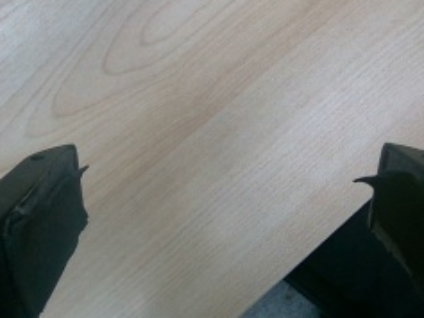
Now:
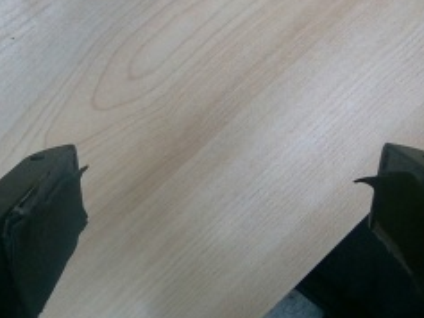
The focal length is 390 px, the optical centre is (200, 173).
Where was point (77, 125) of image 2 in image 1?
[87, 89]
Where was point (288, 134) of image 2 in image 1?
[299, 109]
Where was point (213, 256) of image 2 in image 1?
[218, 228]
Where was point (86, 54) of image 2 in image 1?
[99, 17]
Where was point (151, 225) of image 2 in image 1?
[156, 194]
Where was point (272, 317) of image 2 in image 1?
[268, 316]
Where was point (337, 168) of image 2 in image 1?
[346, 146]
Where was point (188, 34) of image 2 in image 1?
[202, 3]
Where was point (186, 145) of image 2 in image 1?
[196, 114]
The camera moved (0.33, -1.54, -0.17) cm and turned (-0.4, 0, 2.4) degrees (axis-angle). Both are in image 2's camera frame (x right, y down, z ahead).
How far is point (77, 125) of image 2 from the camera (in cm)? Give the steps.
Same point in image 1: (87, 89)
Lens distortion: small
With the camera's turn undone = (87, 89) rotated by (0.4, 0, -2.4) degrees = (83, 91)
Disparity in y = 91 - 125 = -34 px
Pixels from centre = 91 - 173 = -82 px
Depth = (focal length * move down - pixels from centre * move ahead) / disparity = (390 * (-1.54) - (-82) * (-0.17)) / (-34) = (-600.6 - 13.94) / (-34) = -614.54 / (-34) = 18.1 cm
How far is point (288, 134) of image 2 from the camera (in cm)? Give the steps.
Same point in image 1: (299, 109)
Lens distortion: small
With the camera's turn undone = (299, 109) rotated by (0.4, 0, -2.4) degrees = (296, 102)
Disparity in y = 102 - 134 = -32 px
Pixels from centre = 102 - 173 = -71 px
Depth = (focal length * move down - pixels from centre * move ahead) / disparity = (390 * (-1.54) - (-71) * (-0.17)) / (-32) = (-600.6 - 12.07) / (-32) = -612.67 / (-32) = 19.1 cm
